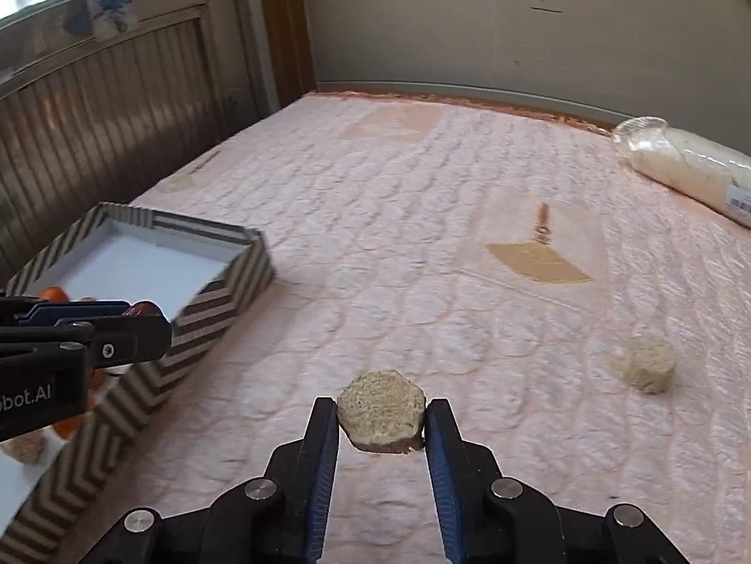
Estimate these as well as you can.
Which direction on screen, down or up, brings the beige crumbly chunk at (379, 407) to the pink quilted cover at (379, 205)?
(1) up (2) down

1

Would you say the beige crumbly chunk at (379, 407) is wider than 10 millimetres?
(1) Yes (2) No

1

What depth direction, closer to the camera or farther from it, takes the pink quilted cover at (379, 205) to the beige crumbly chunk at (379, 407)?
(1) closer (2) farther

1

